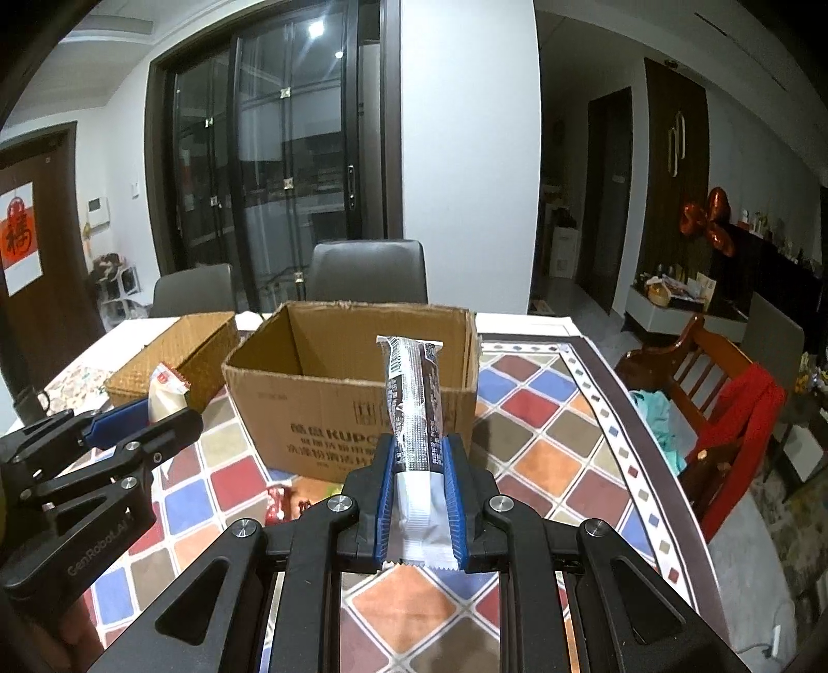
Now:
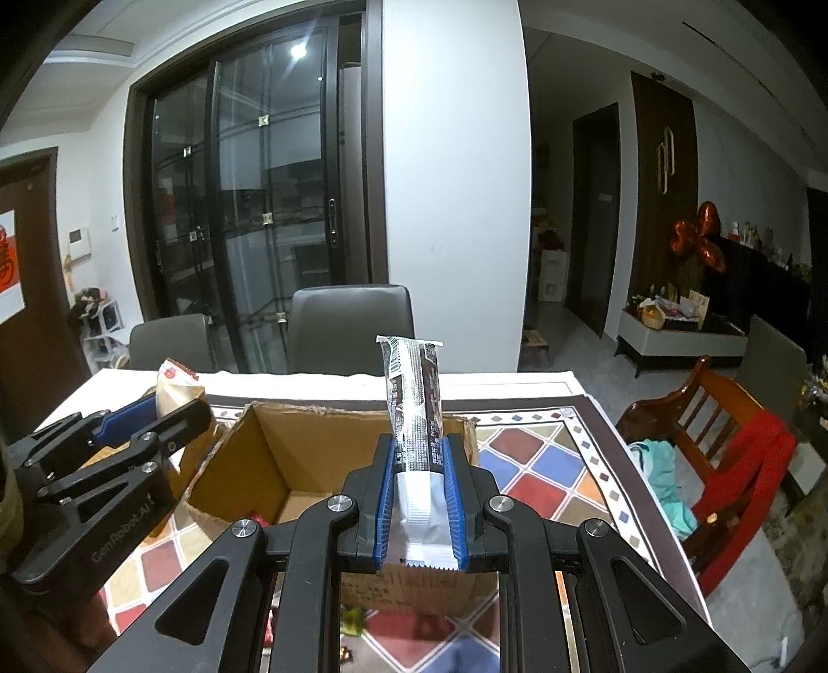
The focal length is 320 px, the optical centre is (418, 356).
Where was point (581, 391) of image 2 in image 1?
[577, 333]
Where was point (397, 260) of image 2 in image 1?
[412, 223]
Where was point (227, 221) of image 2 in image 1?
[245, 190]
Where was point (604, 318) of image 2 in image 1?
[612, 295]
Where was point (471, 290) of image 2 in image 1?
[482, 254]
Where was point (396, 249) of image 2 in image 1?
[411, 213]
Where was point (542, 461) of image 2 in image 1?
[538, 381]
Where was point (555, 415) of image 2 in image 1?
[552, 349]
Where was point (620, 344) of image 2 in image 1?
[627, 320]
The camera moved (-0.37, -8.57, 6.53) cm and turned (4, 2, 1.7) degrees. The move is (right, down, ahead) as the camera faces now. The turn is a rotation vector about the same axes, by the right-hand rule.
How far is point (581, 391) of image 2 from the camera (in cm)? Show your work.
In image 1: (577, 333)
Lens distortion: too large to triangulate
Depth by eye ≈ 58.5 cm
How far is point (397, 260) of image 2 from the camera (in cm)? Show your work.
In image 1: (412, 223)
Lens distortion: too large to triangulate
Depth by eye ≈ 129.1 cm
